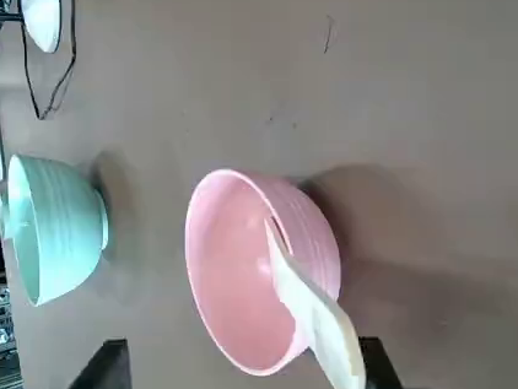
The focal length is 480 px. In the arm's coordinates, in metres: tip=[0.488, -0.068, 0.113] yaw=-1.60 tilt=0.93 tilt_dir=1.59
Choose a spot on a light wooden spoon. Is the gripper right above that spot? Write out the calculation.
Light wooden spoon: at (313, 314)
Where the gripper would land: (314, 322)
Gap right in the image ≈ 0.006 m
Gap up in the image ≈ 0.007 m
Image right, in the arm's axes = (cos(yaw), sin(yaw)) = (cos(-1.60), sin(-1.60)) = (-0.029, -1.000)
Image up, in the arm's axes = (-sin(yaw), cos(yaw)) = (1.000, -0.029)
Move = gap right × image right + gap up × image up = 0.006 × (-0.029, -1.000) + 0.007 × (1.000, -0.029) = (0.007, -0.006) m
Target = tip + move = (0.488, -0.068) + (0.007, -0.006) = (0.495, -0.074) m
Distance to move = √(0.007² + (-0.006)²) = 0.009 m
Lined up (within 0.02 m)? 0.009 < 0.02, so yes
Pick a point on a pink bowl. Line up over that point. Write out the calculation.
Pink bowl: at (247, 271)
Where the gripper would land: (314, 322)
Gap right in the image ≈ -0.140 m
Gap up in the image ≈ -0.034 m, after correcting for the viewing angle (in raw pixels, the point is above the landing spot)
Image right, in the arm's axes = (cos(yaw), sin(yaw)) = (cos(-1.60), sin(-1.60)) = (-0.029, -1.000)
Image up, in the arm's axes = (-sin(yaw), cos(yaw)) = (1.000, -0.029)
Move = gap right × image right + gap up × image up = -0.140 × (-0.029, -1.000) + (-0.034) × (1.000, -0.029) = (-0.030, 0.141) m
Target = tip + move = (0.488, -0.068) + (-0.030, 0.141) = (0.458, 0.073) m
Distance to move = √((-0.030)² + 0.141²) = 0.144 m
Lined up before the move (within 0.02 m)? 0.144 ≥ 0.02, so no
